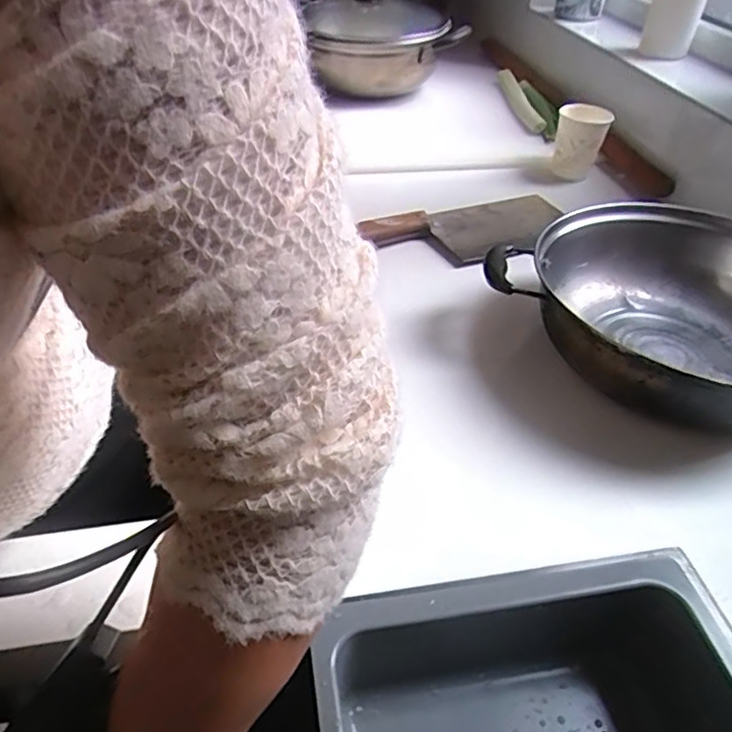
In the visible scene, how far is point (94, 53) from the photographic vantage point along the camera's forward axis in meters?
0.130

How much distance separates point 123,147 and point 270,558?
0.463 feet

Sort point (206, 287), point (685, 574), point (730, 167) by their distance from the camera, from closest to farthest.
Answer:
point (206, 287), point (685, 574), point (730, 167)

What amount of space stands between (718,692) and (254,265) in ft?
1.243

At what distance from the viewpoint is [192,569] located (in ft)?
0.715

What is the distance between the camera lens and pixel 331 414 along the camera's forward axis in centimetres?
19.2

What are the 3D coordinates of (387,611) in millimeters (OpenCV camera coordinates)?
(13, 151, 361)

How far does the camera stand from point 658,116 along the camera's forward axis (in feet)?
2.799

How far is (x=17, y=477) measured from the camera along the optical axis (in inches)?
12.03

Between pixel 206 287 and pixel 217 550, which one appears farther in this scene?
pixel 217 550

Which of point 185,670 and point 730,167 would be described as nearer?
point 185,670

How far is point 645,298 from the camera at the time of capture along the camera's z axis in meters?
0.633

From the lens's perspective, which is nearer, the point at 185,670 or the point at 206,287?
the point at 206,287

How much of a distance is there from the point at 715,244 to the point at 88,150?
0.646m

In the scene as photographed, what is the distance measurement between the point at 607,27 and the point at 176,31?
109.4 cm

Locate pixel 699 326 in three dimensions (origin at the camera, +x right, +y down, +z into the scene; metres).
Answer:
(0.339, -0.040, 0.609)

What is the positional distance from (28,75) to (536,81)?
115.5 centimetres

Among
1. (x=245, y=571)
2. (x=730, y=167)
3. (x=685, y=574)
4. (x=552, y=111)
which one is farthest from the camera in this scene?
(x=552, y=111)

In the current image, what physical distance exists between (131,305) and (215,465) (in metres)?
0.058

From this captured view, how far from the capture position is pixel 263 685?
0.771 ft

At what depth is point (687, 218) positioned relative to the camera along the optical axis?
0.630 metres

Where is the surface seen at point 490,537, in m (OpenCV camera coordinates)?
(0.115, 0.159, 0.547)

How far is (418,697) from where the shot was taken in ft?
1.323
